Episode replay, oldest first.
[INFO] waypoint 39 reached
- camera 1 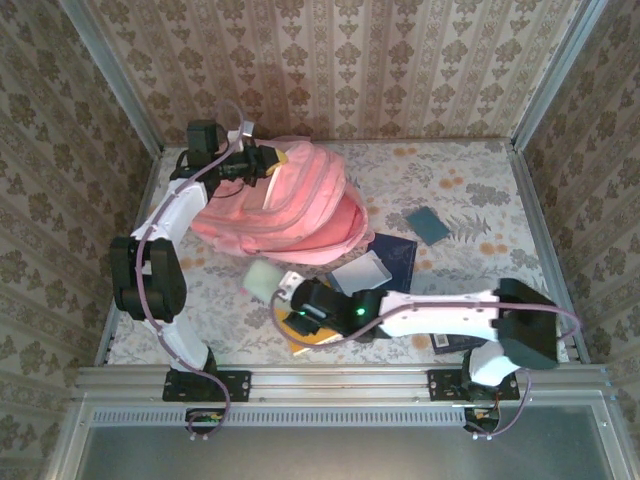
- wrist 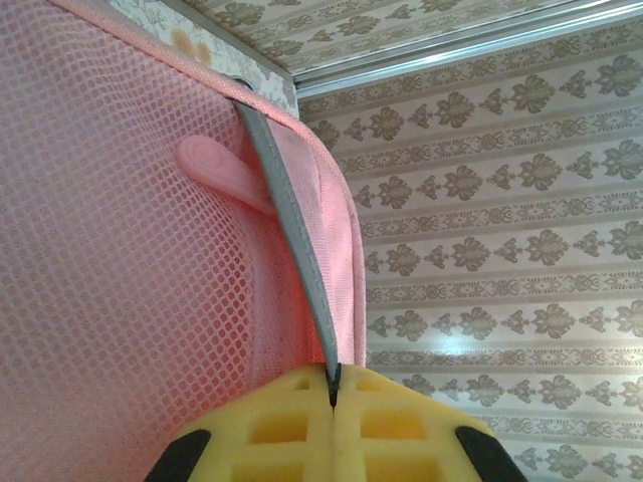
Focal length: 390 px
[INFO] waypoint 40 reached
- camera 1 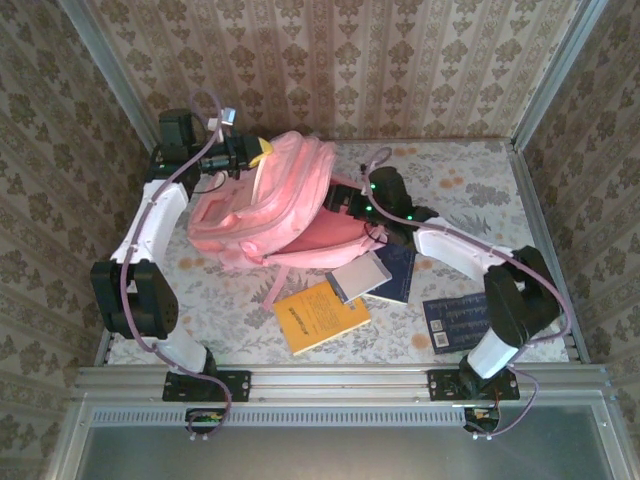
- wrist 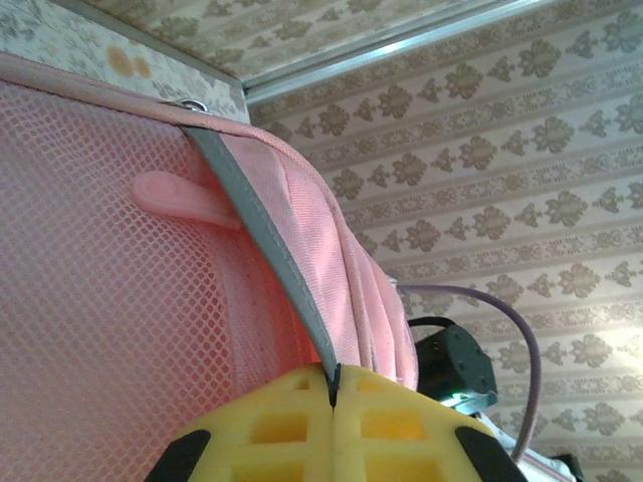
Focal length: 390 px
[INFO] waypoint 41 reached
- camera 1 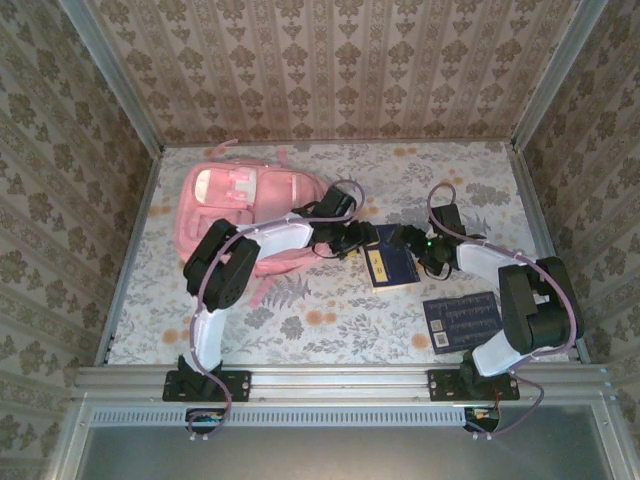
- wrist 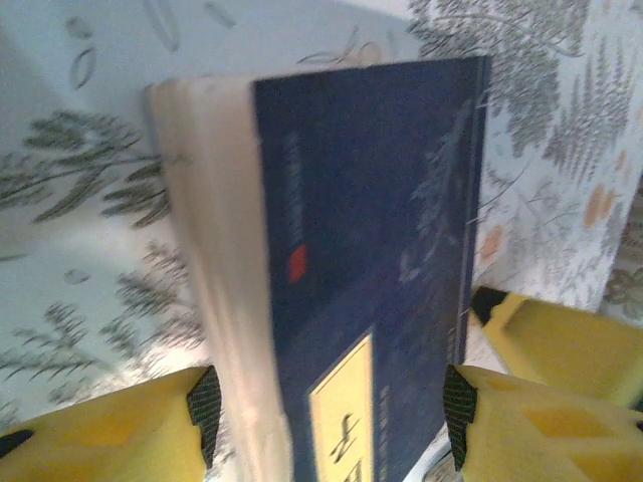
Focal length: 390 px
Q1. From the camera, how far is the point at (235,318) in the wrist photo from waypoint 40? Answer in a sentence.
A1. The range from the camera to the point at (235,318) in the wrist photo from waypoint 40 is 11.1cm.

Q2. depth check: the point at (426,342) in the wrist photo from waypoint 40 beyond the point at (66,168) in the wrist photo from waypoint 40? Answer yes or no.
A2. yes

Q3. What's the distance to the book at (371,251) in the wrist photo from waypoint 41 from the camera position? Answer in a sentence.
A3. The book at (371,251) in the wrist photo from waypoint 41 lies at roughly 11.0cm from the camera.

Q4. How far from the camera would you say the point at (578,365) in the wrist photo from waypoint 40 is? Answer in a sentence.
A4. Measured from the camera, the point at (578,365) in the wrist photo from waypoint 40 is 76.9cm away.

